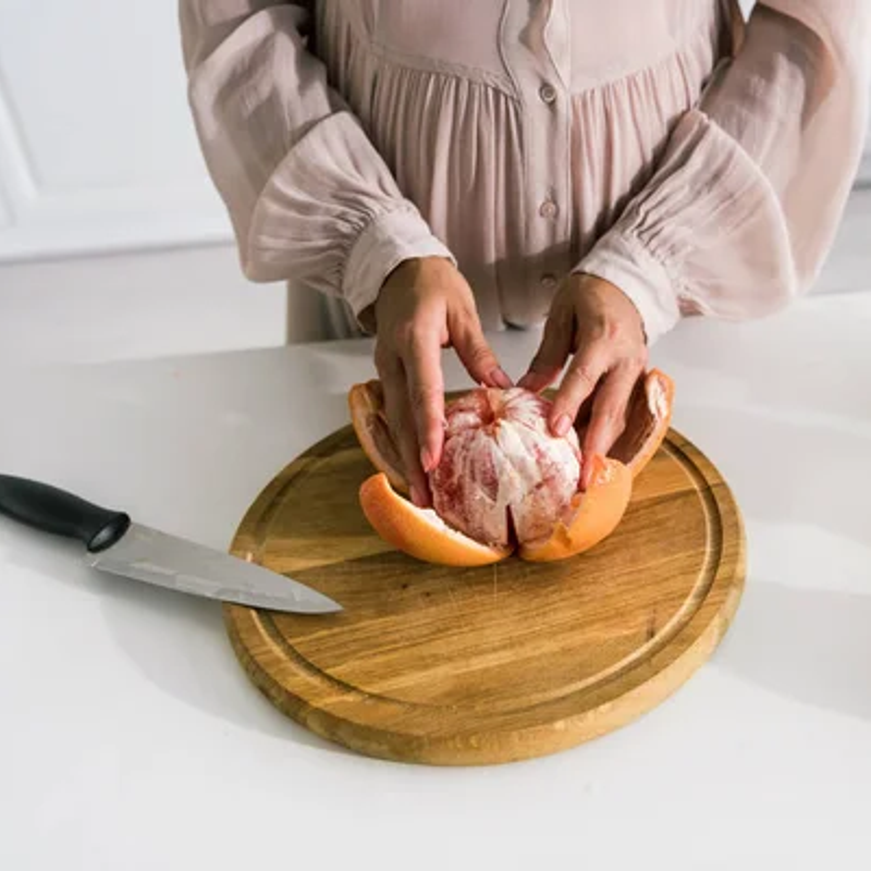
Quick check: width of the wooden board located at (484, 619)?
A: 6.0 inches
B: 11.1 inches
B: 11.1 inches
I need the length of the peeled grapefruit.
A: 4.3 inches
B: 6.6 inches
B: 6.6 inches
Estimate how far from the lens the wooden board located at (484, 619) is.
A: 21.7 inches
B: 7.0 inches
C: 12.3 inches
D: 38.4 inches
D: 38.4 inches
